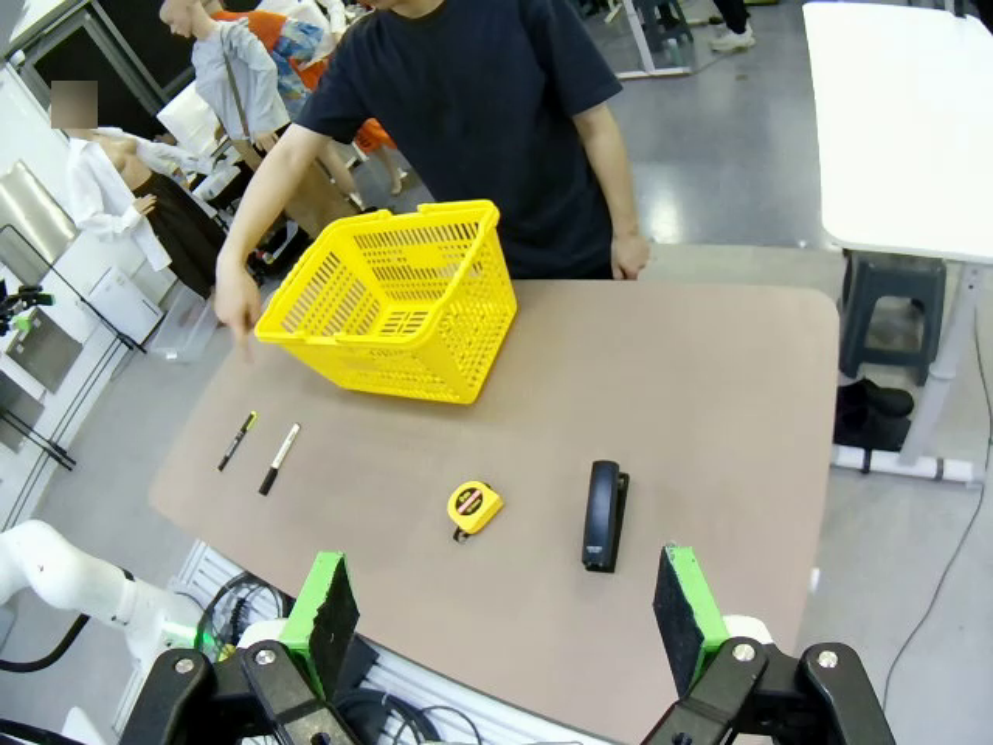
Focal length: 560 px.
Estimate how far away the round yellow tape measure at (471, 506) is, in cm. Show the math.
Actual size ≈ 5.9 cm
Edge pixels: (456, 522), (490, 488)
Apparent size = √((490 − 456)² + (522 − 488)²) = 48 px
Distance = focal length × actual size ÷ apparent size = 560 × 5.9 ÷ 48 = 68.8 cm
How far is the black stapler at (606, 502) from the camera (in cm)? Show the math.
Actual size ≈ 11.6 cm
Edge pixels: (597, 570), (612, 462)
Apparent size = √((612 − 597)² + (570 − 462)²) = 109 px
Distance = focal length × actual size ÷ apparent size = 560 × 11.6 ÷ 109 = 59.6 cm
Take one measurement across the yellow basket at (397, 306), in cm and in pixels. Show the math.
Actual size ≈ 27.6 cm
Edge pixels: (377, 391), (398, 216)
Apparent size = √((398 − 377)² + (391 − 216)²) = 176 px
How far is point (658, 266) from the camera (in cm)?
207.9
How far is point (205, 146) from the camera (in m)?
2.389
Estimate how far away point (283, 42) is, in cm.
207.0
